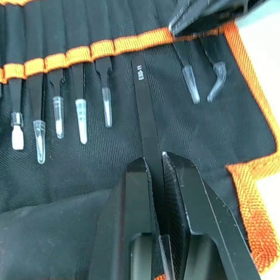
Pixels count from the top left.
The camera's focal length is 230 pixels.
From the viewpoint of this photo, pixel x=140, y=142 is 0.122 m away.
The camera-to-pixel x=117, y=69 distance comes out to 0.140 m.
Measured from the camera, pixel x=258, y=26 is 0.143 m away.
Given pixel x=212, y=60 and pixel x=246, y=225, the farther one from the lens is pixel x=212, y=60.
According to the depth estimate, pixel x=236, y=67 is 0.134 m from the camera.
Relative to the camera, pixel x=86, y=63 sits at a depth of 0.143 m.
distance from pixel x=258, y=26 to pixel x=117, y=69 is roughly 0.092 m
